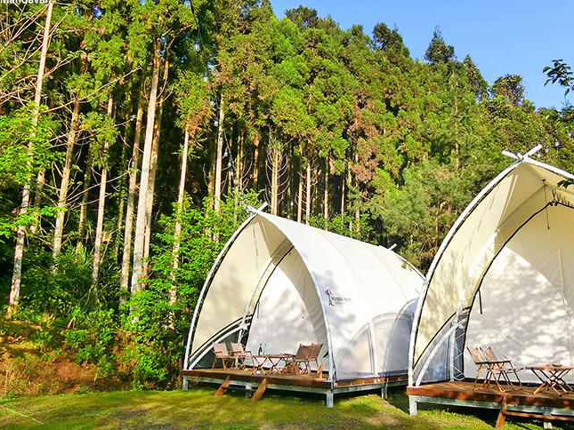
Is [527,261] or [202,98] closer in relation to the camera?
[527,261]

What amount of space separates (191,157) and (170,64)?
19.2ft

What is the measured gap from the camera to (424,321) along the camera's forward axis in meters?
8.67

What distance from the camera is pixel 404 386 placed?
11.0 metres

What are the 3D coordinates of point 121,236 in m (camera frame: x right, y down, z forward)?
(-6.28, 0.82, 19.62)

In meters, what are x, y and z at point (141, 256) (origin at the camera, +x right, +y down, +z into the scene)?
(-3.73, 1.06, 13.21)

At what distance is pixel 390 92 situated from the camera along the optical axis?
30.1m

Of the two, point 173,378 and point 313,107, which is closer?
point 173,378

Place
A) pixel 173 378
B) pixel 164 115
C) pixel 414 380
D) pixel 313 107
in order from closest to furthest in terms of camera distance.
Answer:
pixel 414 380 → pixel 173 378 → pixel 164 115 → pixel 313 107

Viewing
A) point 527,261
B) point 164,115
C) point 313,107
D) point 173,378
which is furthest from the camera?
point 313,107

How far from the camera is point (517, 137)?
25.6 m

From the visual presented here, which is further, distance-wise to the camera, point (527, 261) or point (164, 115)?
point (164, 115)

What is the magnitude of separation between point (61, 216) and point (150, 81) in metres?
4.72

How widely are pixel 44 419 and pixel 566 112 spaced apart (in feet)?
25.1

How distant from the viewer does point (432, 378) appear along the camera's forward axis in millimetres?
9059

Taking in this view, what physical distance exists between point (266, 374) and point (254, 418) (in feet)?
6.47

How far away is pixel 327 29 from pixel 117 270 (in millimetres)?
24557

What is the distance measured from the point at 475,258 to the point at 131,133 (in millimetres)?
13243

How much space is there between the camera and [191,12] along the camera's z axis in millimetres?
13893

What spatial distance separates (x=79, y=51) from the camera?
13795mm

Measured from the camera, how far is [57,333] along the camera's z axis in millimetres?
12136

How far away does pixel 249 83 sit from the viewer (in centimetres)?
1801

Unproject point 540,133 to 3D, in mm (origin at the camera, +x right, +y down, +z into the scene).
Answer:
(13093, -4201, 24689)
